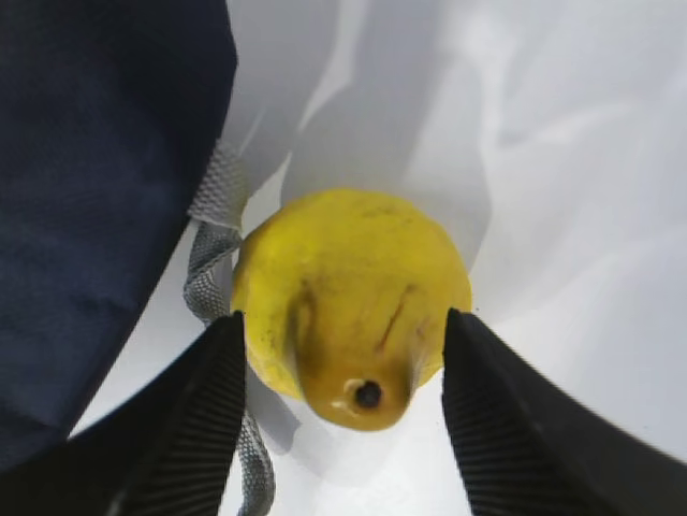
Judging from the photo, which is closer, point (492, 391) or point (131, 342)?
point (492, 391)

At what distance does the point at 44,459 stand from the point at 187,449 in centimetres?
2.0

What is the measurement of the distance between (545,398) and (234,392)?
0.199ft

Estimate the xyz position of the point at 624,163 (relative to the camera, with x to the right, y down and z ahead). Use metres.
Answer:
(0.096, -0.026, 0.184)

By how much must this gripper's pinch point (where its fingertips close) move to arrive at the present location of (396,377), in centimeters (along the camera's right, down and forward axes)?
(1.3, 0.7, 0.0)

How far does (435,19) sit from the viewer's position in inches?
7.51

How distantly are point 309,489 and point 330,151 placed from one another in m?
0.150

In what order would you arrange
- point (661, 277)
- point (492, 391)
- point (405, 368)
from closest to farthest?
1. point (492, 391)
2. point (405, 368)
3. point (661, 277)

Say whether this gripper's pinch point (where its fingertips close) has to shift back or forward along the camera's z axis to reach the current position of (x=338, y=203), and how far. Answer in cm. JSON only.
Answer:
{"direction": "forward", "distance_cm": 3.5}

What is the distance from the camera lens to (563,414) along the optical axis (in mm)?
78

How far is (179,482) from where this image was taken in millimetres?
78

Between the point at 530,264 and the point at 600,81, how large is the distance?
6.8 centimetres

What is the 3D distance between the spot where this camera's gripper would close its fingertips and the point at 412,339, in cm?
1.9

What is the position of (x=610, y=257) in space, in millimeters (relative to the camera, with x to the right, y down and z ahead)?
(95, 7, 190)

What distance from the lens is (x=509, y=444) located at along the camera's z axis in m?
0.079

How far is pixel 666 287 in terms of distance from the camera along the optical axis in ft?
0.614

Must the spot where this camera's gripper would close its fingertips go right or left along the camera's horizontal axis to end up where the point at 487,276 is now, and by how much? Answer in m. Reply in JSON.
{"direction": "right", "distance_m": 0.056}

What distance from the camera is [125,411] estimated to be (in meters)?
0.080

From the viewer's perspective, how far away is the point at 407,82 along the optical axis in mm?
196

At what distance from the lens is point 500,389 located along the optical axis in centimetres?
8.5

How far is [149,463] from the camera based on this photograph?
6.7 cm

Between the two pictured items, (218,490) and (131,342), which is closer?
(218,490)

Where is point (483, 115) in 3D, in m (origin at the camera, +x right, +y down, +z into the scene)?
(0.050, -0.045, 0.193)

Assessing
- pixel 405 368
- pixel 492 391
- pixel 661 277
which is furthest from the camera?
pixel 661 277

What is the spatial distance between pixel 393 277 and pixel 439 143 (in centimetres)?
7.9

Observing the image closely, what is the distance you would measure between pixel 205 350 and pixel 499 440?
5.3 cm

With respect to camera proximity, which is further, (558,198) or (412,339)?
(558,198)
